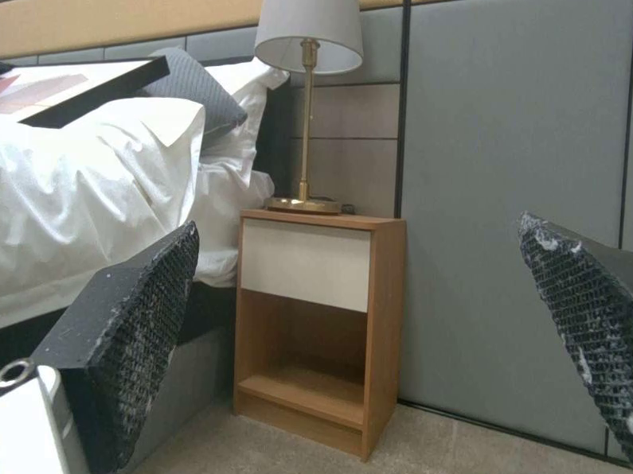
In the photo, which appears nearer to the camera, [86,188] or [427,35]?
[86,188]

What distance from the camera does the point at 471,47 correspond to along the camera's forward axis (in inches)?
40.93

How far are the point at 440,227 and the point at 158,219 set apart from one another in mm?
772

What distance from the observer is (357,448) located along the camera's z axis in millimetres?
1016

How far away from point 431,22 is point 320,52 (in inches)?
12.96

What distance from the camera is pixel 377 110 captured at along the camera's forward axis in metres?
1.186

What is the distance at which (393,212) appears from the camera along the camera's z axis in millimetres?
1187

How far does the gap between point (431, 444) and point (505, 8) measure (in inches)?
35.65

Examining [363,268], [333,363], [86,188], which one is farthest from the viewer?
[333,363]

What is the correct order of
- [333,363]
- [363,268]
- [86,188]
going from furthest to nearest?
[333,363], [363,268], [86,188]

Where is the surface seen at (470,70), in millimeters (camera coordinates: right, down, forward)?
(427, -347, 1048)

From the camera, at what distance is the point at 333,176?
126.1 cm

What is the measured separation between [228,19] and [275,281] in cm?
84.9

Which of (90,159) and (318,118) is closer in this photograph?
(90,159)

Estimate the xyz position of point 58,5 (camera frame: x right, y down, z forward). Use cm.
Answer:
(-116.2, -78.5, 173.2)

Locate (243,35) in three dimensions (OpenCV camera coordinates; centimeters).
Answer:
(-26.7, -55.3, 139.9)

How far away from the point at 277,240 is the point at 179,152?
11.92 inches

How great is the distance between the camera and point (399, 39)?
3.735 ft

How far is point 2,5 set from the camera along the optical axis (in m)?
1.870

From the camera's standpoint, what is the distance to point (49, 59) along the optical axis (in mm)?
1751

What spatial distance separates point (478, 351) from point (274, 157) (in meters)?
0.776

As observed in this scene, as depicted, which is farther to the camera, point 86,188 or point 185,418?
point 185,418

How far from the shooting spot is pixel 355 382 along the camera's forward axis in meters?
1.169
